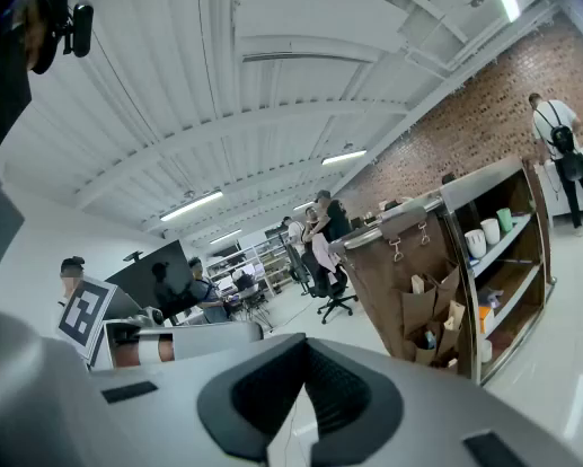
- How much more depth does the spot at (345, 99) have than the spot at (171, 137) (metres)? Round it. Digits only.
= 0.6
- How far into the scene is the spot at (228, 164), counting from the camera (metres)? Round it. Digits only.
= 2.8
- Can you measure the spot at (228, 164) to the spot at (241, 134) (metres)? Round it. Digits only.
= 0.7
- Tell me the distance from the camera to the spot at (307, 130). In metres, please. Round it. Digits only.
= 2.8
